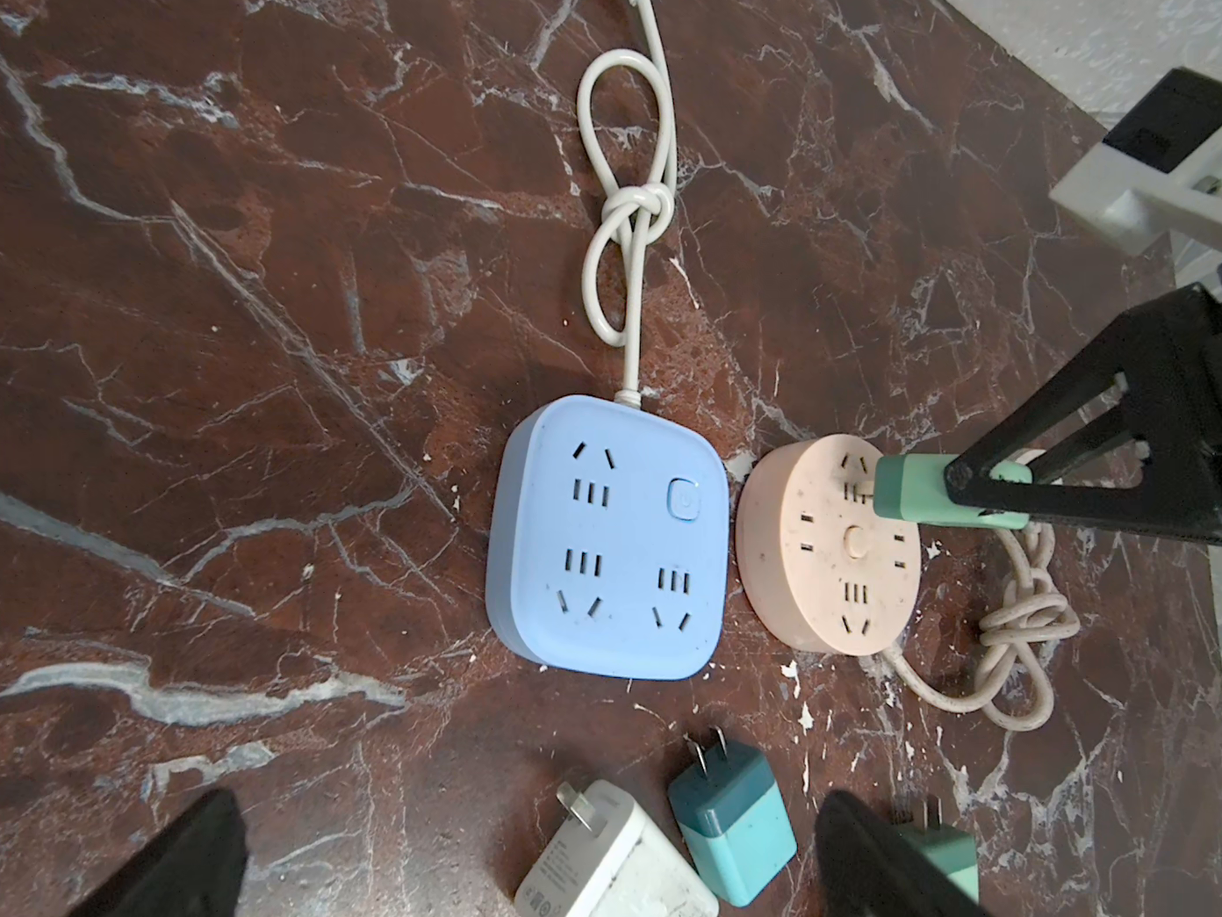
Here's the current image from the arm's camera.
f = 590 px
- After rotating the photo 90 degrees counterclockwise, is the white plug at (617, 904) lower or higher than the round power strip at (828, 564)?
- lower
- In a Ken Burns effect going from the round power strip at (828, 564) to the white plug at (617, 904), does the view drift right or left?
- left
